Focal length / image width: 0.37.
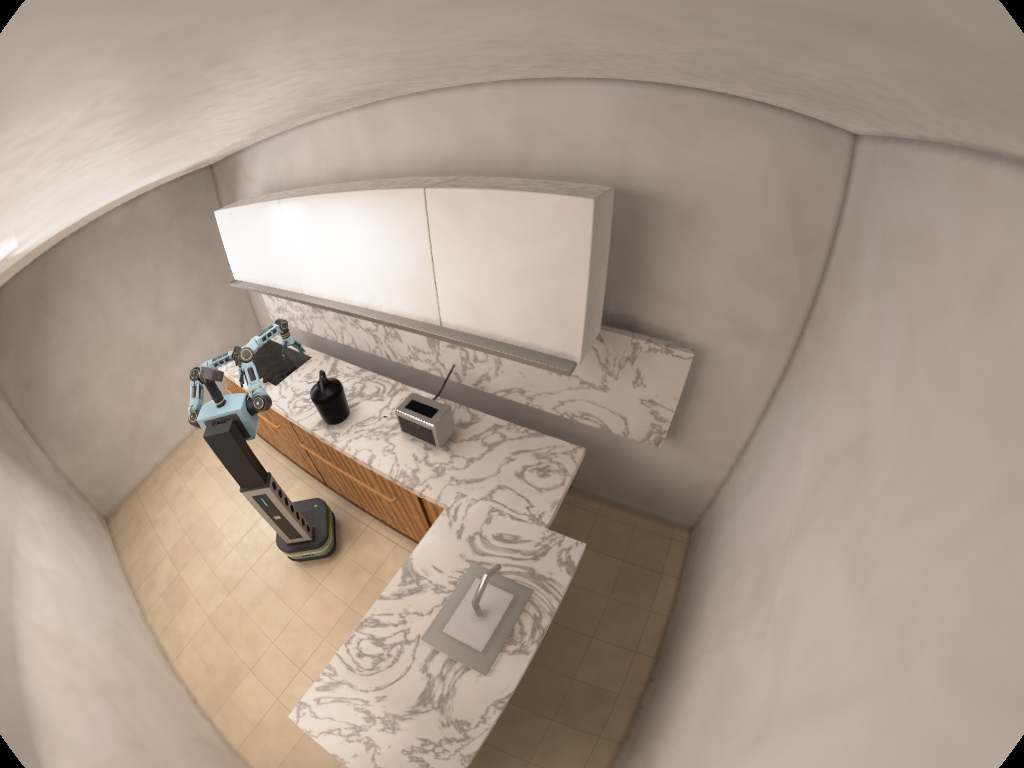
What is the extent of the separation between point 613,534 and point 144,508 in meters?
4.603

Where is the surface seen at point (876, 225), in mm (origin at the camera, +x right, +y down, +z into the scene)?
(1153, -501, 700)

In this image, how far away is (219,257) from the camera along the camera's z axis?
122.32 inches

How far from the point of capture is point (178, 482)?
2.723 m

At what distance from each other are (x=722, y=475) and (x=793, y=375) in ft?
2.988

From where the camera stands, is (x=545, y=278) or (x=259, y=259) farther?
(x=259, y=259)

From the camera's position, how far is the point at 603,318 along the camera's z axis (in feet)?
6.034

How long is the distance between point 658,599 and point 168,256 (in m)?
5.295

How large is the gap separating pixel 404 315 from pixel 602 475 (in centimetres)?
171.9

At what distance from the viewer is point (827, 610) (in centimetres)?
55.8

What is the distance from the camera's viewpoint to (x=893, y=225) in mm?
599

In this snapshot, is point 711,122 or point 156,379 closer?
point 711,122

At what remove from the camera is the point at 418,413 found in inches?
76.76

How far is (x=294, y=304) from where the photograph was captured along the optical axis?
9.533 ft

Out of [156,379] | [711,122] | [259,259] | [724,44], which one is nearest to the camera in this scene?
[724,44]

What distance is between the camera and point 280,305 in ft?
10.011

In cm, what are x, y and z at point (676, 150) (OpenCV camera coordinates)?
(65.9, -93.5, 119.4)

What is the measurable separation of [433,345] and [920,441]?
2.362 m

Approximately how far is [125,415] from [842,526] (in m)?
5.246

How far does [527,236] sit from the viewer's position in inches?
49.88

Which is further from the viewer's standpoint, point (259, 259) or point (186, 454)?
point (186, 454)

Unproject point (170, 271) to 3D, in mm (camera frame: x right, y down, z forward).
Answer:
(-3539, -1166, 2602)

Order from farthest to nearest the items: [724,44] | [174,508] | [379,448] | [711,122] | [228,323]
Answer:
[228,323] > [174,508] > [379,448] > [711,122] > [724,44]
